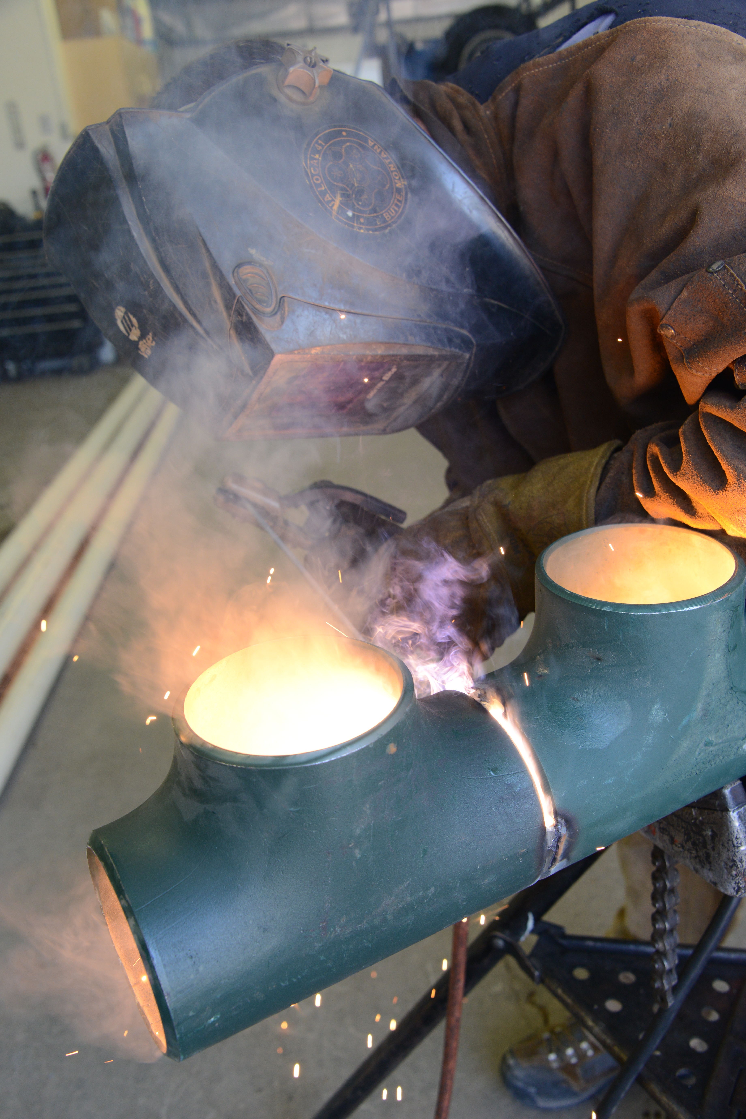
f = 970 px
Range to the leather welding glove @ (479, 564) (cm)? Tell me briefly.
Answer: The depth is 73.5 cm.
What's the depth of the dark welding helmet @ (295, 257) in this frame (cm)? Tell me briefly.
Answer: I'd estimate 68.3 cm.
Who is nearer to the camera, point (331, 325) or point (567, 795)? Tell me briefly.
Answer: It's point (567, 795).
